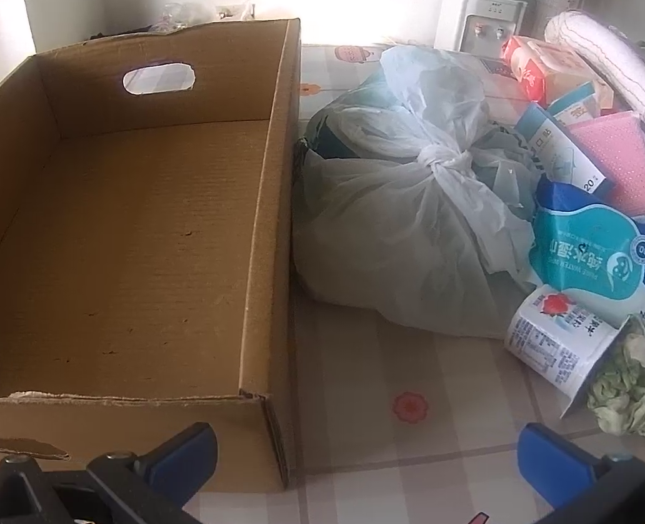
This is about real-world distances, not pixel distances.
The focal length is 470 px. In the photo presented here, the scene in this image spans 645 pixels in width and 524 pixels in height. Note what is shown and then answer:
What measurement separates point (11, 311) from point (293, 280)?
23.1 cm

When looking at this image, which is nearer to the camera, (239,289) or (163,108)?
(239,289)

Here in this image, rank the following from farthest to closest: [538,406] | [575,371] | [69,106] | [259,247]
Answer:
1. [69,106]
2. [538,406]
3. [575,371]
4. [259,247]

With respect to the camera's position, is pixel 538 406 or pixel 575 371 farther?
pixel 538 406

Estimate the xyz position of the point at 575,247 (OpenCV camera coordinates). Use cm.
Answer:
(17.2, -1.4, 28.7)

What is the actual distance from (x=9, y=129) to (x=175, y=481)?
423 mm

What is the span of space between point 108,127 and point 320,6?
1621 mm

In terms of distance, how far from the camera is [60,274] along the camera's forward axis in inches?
13.28

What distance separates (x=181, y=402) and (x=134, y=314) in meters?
0.19

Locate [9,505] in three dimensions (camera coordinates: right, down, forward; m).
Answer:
(-0.065, 0.046, 0.069)

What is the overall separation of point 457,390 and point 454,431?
0.03 meters

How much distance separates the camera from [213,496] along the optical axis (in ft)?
0.76

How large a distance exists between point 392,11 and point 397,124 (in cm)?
179.3

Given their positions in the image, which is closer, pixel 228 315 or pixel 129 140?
pixel 228 315

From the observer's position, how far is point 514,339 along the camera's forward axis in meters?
0.27

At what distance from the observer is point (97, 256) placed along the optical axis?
35.0 centimetres

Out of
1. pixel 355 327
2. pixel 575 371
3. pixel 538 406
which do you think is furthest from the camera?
pixel 355 327

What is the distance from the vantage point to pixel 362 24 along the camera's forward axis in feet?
6.03

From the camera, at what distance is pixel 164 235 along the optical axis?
1.197ft

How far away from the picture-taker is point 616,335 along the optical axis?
230mm

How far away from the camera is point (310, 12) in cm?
179.7

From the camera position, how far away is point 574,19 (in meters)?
0.61

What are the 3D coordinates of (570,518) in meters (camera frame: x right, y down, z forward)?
(0.042, 0.043, 0.062)
